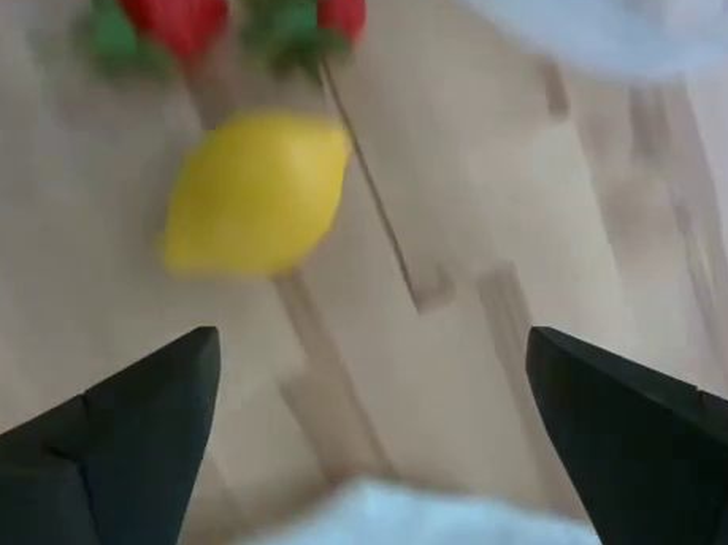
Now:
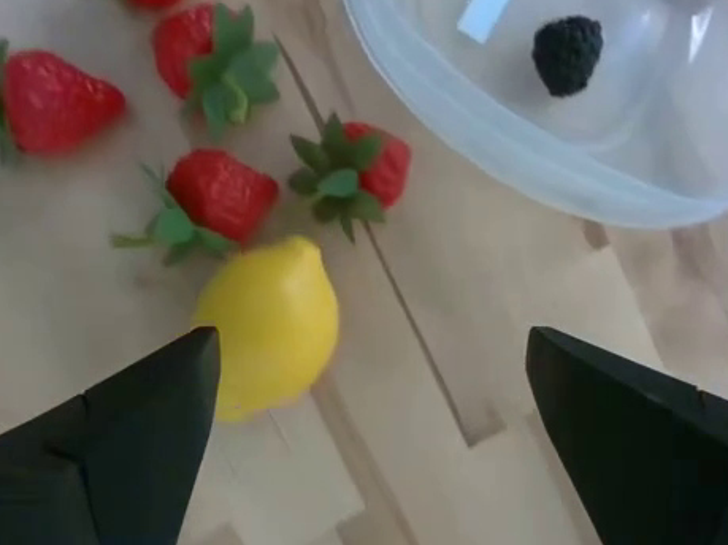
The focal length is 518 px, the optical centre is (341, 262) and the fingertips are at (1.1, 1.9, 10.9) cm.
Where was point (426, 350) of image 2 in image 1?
[381, 209]
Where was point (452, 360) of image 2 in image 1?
[408, 222]
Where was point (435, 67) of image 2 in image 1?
out of view
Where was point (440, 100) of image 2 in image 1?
out of view
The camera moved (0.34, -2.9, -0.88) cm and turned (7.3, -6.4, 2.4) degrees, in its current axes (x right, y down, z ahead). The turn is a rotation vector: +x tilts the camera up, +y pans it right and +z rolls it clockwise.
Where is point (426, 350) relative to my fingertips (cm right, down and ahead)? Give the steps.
Same point in image 1: (381, 209)
Lens distortion: small
Without the rotation = (381, 209) rotated by (-7.3, 6.4, -2.4) degrees = (439, 272)
Shift in y = 272 − 350 = -78 px
Pixels from centre = 272 − 262 = 10 px
Depth = (focal length × move down − pixels from centre × move ahead) ÷ shift = (518 × (-2.9) − 10 × (-0.88)) ÷ (-78) = (-1502.2 − (-8.8)) ÷ (-78) = -1493.4 ÷ (-78) = 19.1 cm
Right of the camera = (x − centre x) × depth ÷ focal length = (426 − 341) × 19.1 ÷ 518 = 3.1 cm
Down from the camera = (y − centre y) × depth ÷ focal length = (350 − 262) × 19.1 ÷ 518 = 3.2 cm
Offset = (right, down, depth) − fingertips = (3.1, 3.2, 19.1) − (1.1, 1.9, 10.9) = (2.0, 1.3, 8.2) cm
Between the fingers? no
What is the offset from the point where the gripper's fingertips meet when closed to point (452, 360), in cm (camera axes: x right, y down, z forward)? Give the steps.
Same point in image 1: (408, 222)
Lens distortion: small
Without the rotation = (408, 222) rotated by (-7.3, 6.4, -2.4) degrees = (467, 284)
Shift in y = 284 − 360 = -76 px
Pixels from centre = 284 − 262 = 22 px
Depth = (focal length × move down − pixels from centre × move ahead) ÷ shift = (518 × (-2.9) − 22 × (-0.88)) ÷ (-76) = (-1502.2 − (-19.36)) ÷ (-76) = -1482.84 ÷ (-76) = 19.5 cm
Right of the camera = (x − centre x) × depth ÷ focal length = (452 − 341) × 19.5 ÷ 518 = 4.2 cm
Down from the camera = (y − centre y) × depth ÷ focal length = (360 − 262) × 19.5 ÷ 518 = 3.7 cm
Offset = (right, down, depth) − fingertips = (4.2, 3.7, 19.5) − (1.1, 1.9, 10.9) = (3.1, 1.8, 8.6) cm
Between the fingers? no
